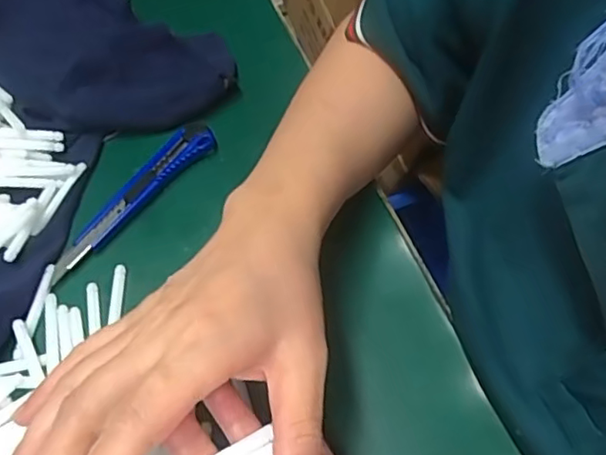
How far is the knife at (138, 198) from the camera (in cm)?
37.0
